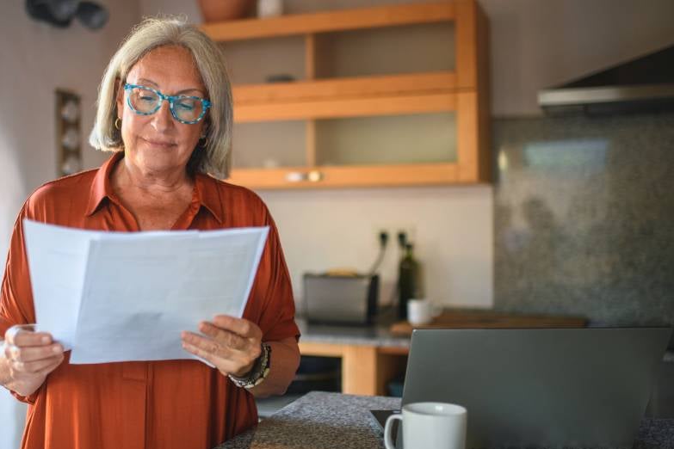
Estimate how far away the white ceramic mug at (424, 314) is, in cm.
291.0
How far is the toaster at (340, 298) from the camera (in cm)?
310.7
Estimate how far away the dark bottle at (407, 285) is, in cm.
324.8
